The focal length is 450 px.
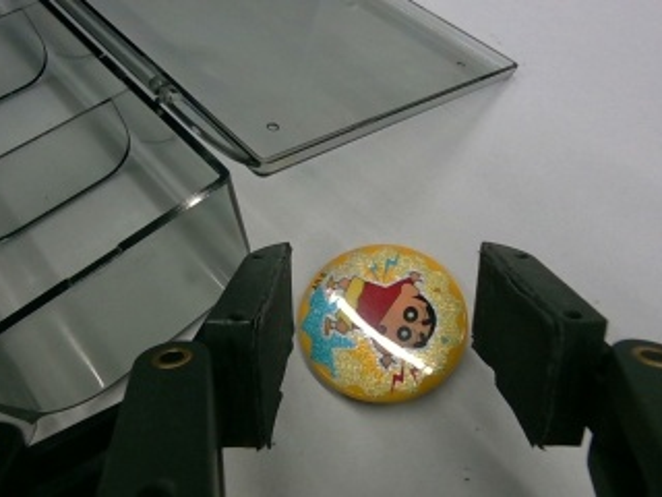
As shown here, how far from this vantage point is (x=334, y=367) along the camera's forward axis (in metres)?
0.11

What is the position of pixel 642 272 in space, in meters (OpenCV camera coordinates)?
(0.091, 0.007, 0.127)

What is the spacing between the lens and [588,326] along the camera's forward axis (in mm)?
62

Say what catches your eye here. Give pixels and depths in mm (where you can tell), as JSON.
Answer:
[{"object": "clear compartment box", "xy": [63, 206]}, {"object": "white bench", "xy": [652, 156], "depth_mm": 149}, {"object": "round yellow cartoon badge", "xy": [383, 324], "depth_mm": 114}]

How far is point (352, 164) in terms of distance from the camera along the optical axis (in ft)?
0.49

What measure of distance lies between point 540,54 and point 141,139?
155 mm

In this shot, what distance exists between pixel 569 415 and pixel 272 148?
11.8 cm

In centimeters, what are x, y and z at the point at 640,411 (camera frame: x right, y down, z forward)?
(3.6, 1.9, 5.1)

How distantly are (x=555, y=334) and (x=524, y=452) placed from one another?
56 millimetres

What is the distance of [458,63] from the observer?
0.17m

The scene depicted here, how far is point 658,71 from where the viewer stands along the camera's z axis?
0.17m

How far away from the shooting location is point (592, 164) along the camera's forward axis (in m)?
0.15

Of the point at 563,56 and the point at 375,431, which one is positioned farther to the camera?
the point at 563,56

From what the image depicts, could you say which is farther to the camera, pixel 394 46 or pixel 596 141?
pixel 394 46

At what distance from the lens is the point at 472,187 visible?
0.470 feet

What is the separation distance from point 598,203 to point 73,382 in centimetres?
15.4

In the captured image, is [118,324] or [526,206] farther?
[526,206]

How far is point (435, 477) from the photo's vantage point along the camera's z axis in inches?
4.04
